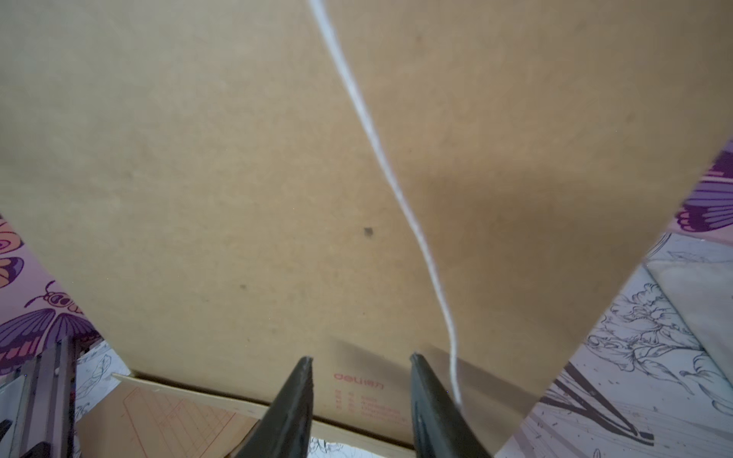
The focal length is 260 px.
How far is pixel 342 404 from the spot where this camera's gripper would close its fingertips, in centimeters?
7.2

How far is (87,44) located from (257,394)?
183mm

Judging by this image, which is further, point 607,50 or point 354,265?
point 354,265

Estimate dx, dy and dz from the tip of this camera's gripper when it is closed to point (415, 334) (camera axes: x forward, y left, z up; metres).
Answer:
(0.008, -0.022, 0.010)

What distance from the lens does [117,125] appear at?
8.6cm

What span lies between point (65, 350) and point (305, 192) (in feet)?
2.246

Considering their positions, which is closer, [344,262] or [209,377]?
[344,262]

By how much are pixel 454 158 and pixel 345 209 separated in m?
0.035

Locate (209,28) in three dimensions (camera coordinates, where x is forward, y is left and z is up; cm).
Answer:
(6.3, 3.7, 4.5)

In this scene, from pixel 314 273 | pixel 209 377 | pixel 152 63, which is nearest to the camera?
pixel 152 63

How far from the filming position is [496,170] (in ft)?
0.210

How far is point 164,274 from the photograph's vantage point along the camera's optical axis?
126 mm

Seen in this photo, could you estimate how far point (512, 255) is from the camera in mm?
75

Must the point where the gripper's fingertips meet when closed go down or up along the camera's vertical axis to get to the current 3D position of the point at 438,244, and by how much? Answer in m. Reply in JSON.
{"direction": "up", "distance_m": 0.045}

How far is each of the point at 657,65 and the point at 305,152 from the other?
0.076 meters

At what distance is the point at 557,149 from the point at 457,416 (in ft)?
0.216

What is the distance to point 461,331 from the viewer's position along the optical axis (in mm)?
96

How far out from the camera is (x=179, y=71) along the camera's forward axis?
0.233 feet

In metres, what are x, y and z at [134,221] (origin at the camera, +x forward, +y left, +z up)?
(0.111, 0.097, 0.001)

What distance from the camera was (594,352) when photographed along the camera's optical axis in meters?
0.273

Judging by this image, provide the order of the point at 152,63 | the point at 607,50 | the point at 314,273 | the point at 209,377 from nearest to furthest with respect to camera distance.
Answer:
1. the point at 607,50
2. the point at 152,63
3. the point at 314,273
4. the point at 209,377

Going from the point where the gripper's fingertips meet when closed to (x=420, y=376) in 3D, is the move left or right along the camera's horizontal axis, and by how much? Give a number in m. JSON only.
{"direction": "right", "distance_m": 0.018}

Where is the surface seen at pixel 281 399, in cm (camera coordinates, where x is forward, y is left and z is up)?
(7.3, 2.2, -4.6)

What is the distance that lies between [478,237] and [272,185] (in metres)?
0.065

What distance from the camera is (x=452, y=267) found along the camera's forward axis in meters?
0.082

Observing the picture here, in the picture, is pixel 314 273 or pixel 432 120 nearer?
pixel 432 120

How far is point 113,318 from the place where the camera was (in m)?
0.167
